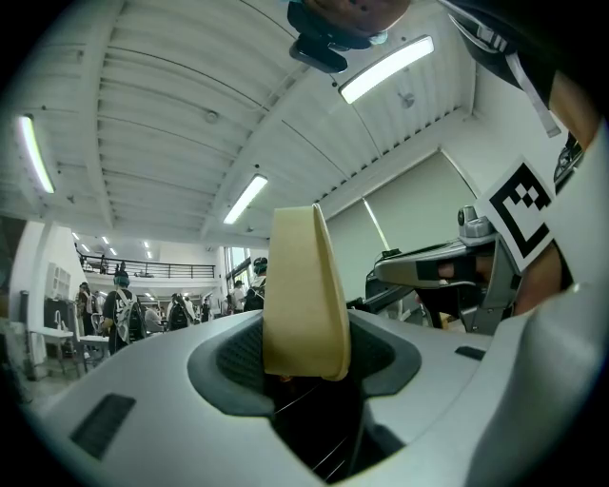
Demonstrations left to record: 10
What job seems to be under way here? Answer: Someone seems to be using or demonstrating a hand-held gripper, but the exact task isn't clear.
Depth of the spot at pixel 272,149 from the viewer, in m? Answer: Approx. 1.79 meters
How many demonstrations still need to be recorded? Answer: 10 demonstrations
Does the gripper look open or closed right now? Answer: It's hard to tell, because the jaws can't be clearly made out around the pale upright piece in the middle.
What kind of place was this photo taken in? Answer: A large, bright indoor workspace
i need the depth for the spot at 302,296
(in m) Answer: Approx. 0.10 meters
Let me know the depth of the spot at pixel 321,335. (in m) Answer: Approx. 0.09 meters
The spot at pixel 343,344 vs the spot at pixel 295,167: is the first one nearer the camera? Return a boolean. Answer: True
